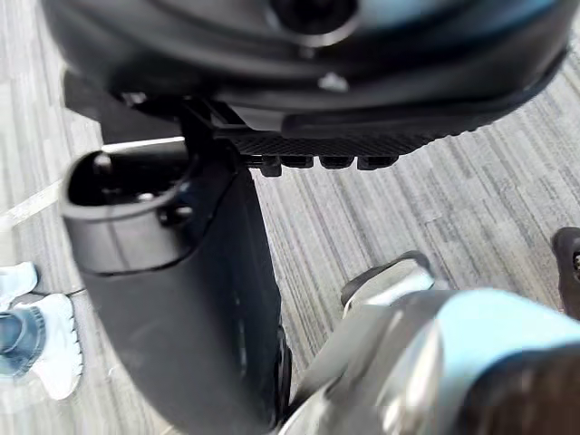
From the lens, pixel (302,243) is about 24 in away.
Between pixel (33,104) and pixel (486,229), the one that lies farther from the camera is pixel (33,104).
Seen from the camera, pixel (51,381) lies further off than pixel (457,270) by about 8 in.
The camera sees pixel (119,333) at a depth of 2 in.
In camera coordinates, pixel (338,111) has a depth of 2 in.
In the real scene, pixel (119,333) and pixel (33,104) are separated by 49 in, point to point.
